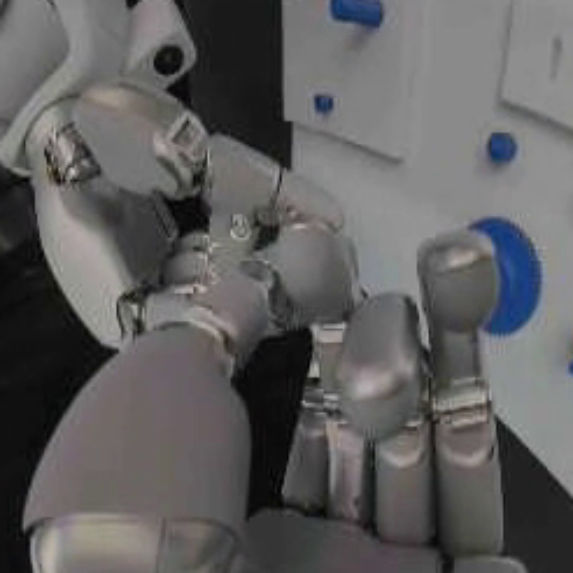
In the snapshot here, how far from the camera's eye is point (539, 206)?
0.145 meters

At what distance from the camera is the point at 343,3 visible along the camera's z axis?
0.551 ft

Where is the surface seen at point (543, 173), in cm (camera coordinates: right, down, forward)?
(14.2, -5.4, 13.7)

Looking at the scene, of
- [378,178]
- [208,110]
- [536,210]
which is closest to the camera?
[536,210]

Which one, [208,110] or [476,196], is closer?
[476,196]

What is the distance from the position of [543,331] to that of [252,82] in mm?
376

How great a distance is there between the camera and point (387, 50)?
19.0cm

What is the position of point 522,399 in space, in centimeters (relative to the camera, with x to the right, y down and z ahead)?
(16.4, 5.8, 17.5)

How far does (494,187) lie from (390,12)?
4.48 inches

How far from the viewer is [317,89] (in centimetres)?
26.0

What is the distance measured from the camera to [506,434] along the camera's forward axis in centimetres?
19.3

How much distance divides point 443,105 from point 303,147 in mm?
164

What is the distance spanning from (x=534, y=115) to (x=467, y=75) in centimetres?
4.6

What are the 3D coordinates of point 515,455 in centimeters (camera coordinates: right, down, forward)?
(17.7, 9.7, 18.7)

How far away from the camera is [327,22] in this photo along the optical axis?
22.6 cm

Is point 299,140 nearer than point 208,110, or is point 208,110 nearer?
point 299,140

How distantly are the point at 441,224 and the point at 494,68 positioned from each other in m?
0.092

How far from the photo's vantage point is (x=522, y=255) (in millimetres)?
149

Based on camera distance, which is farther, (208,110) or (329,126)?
(208,110)

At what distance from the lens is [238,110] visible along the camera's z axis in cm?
42.7

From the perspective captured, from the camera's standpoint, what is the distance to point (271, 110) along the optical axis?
35.9 centimetres

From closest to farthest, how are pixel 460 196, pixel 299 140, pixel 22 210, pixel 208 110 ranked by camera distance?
pixel 460 196 → pixel 299 140 → pixel 208 110 → pixel 22 210

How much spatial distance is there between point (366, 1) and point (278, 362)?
70.0 cm
